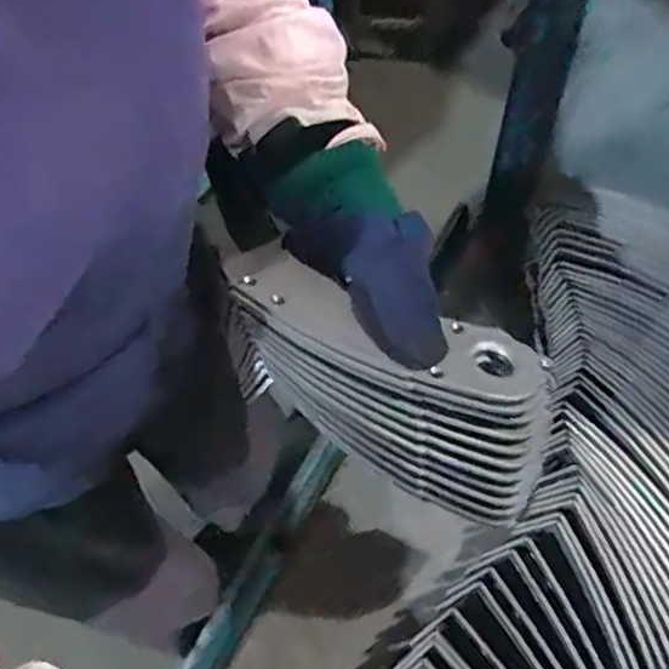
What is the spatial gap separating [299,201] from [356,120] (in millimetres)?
66

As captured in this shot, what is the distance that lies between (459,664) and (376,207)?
279mm

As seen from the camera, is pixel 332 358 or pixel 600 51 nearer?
pixel 332 358

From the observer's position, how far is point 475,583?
46.1 centimetres

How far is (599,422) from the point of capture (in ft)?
1.657

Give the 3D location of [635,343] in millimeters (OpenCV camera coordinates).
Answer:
(229, 7, 539)

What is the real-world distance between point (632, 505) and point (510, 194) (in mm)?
271

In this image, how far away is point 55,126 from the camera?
0.794ft

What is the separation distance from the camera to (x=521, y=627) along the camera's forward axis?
44.0 cm

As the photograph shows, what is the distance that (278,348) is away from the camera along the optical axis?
397 mm

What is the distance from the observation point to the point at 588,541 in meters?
0.464

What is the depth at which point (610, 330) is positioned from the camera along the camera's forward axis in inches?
21.44

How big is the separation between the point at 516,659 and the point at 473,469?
0.131 metres

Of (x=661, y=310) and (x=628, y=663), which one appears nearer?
(x=628, y=663)

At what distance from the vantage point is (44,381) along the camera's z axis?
1.297ft

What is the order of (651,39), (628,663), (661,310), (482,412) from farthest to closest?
(661,310) > (651,39) > (628,663) > (482,412)

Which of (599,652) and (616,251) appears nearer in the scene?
(599,652)

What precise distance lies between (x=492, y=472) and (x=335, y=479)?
184 mm

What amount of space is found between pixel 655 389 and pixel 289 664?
33.0 centimetres

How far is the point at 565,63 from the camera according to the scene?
1.697ft

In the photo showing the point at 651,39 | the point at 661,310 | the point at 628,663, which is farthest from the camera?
the point at 661,310

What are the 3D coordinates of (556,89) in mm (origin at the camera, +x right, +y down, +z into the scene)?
(164, -181, 528)

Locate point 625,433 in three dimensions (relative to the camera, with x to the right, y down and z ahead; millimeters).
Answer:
(206, 70, 501)
